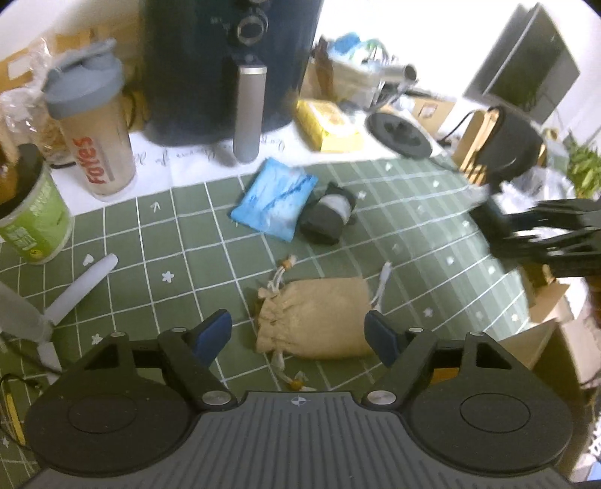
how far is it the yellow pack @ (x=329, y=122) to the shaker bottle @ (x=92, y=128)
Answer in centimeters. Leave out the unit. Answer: 35.2
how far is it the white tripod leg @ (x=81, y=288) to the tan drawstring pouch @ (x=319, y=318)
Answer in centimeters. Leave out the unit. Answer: 26.2
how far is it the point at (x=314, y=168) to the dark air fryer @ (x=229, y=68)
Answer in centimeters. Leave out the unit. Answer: 19.8
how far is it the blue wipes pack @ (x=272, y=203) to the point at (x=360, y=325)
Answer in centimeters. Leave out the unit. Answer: 17.7
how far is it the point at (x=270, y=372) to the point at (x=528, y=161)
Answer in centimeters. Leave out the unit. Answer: 85.2
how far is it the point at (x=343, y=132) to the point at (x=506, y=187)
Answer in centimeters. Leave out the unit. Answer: 47.9
